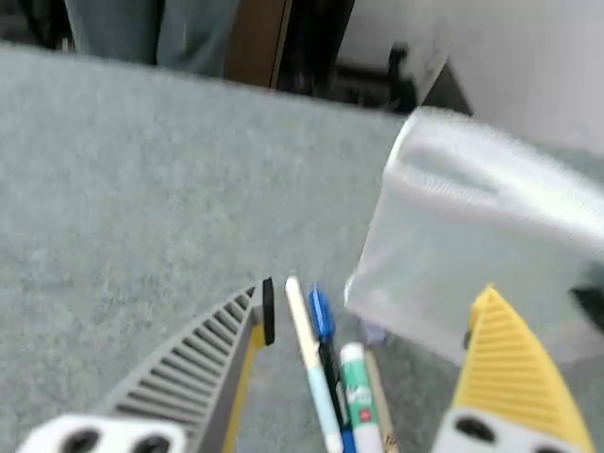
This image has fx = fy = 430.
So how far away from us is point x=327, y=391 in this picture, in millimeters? Around 314 millimeters.
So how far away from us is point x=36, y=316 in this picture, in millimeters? Around 335 millimeters.
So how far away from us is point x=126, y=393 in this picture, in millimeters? Around 82 millimeters.
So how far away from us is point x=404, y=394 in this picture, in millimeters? Around 340 millimeters.
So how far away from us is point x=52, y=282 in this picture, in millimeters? Around 356 millimeters.
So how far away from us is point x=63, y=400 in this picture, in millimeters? Around 301 millimeters.
